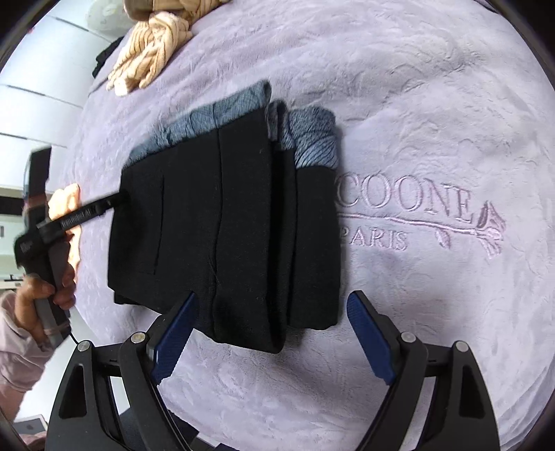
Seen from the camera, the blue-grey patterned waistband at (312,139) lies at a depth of 14.1 centimeters.
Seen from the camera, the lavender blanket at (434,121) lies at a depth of 12.2 centimeters.
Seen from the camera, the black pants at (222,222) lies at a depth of 14.4 centimeters.
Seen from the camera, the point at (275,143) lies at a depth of 14.3 centimeters.
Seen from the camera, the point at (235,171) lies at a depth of 14.3 centimeters.
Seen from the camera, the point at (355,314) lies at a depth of 10.5 centimeters.
